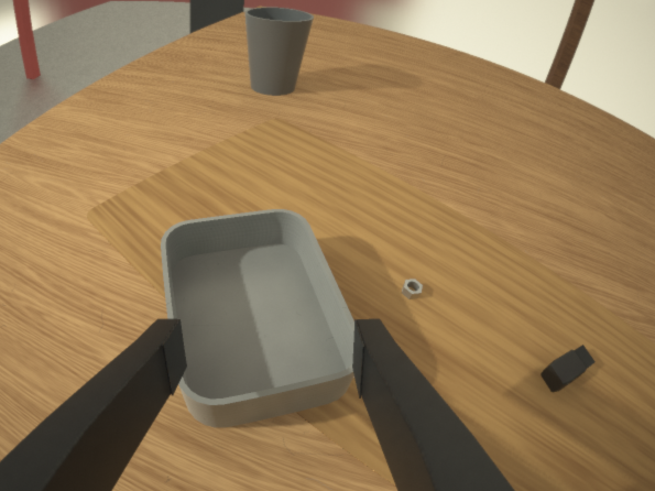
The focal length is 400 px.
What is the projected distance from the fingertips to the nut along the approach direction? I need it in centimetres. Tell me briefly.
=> Still 12 cm.
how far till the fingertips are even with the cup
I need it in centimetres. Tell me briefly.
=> Estimated 33 cm.
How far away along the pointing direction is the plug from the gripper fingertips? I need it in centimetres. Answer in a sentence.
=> The plug is 5 cm ahead.
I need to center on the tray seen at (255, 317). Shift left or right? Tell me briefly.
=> Easy: left.
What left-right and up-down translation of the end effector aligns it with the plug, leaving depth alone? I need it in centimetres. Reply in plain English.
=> 19 cm to the right and 6 cm down in the end effector's frame.
